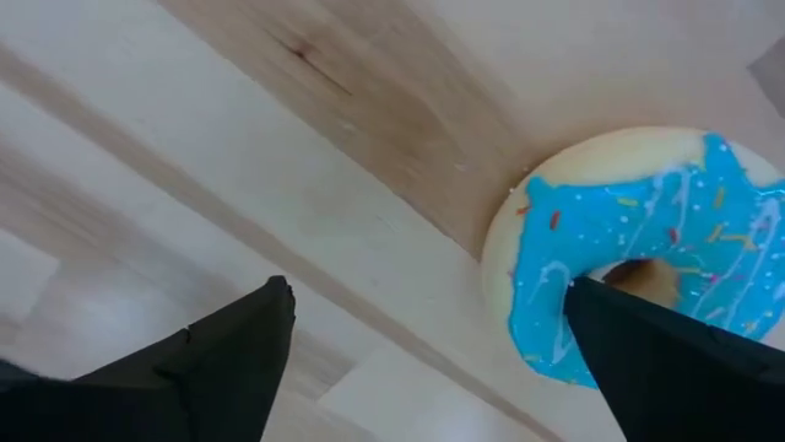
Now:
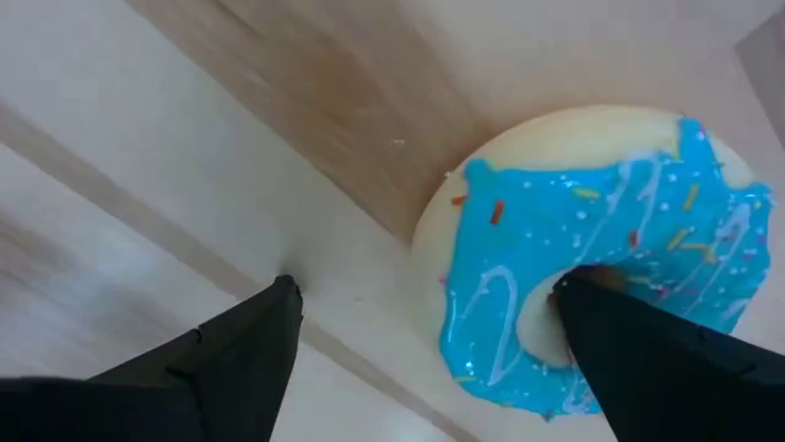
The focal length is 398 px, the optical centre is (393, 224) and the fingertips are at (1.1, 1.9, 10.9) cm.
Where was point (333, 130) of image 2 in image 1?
[408, 163]
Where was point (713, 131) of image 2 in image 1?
[736, 141]
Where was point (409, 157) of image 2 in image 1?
[470, 179]
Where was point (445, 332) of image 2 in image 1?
[513, 315]
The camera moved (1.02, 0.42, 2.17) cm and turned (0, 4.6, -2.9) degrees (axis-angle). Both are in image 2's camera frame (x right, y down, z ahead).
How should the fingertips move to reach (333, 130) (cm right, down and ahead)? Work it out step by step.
In image 1: (408, 163)
Lens distortion: small
With the camera's turn undone = (408, 163) rotated by (0, -4.6, 2.9) degrees = (379, 163)
Parallax in x = 379 - 333 = 46 px
Pixels from centre = 379 - 393 = -14 px
Depth = (focal length × move right - pixels from centre × move ahead) / parallax = (398 × 1.02 - (-14) × 2.17) / 46 = (405.96 - (-30.38)) / 46 = 436.34 / 46 = 9.5 cm
Right of the camera = (x - centre x) × depth / focal length = (333 - 393) × 9.5 / 398 = -1.4 cm
Down from the camera = (y - centre y) × depth / focal length = (130 - 224) × 9.5 / 398 = -2.2 cm
From the fingertips = (right, down, depth) - fingertips = (-1.4, -2.2, 9.5) - (1.1, 1.9, 10.9) = (-2.5, -4.1, -1.4) cm
Between the fingers? no
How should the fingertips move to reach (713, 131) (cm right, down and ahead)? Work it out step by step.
In image 1: (736, 141)
Lens distortion: small
With the camera's turn undone = (736, 141) rotated by (0, -4.6, 2.9) degrees = (687, 162)
Parallax in y = 162 - 131 = 31 px
Pixels from centre = 162 - 224 = -62 px
Depth = (focal length × move down - pixels from centre × move ahead) / parallax = (398 × 0.42 - (-62) × 2.17) / 31 = (167.16 - (-134.54)) / 31 = 301.7 / 31 = 9.7 cm
Right of the camera = (x - centre x) × depth / focal length = (713 - 393) × 9.7 / 398 = 7.8 cm
Down from the camera = (y - centre y) × depth / focal length = (131 - 224) × 9.7 / 398 = -2.3 cm
From the fingertips = (right, down, depth) - fingertips = (7.8, -2.3, 9.7) - (1.1, 1.9, 10.9) = (6.7, -4.2, -1.2) cm
Between the fingers? no
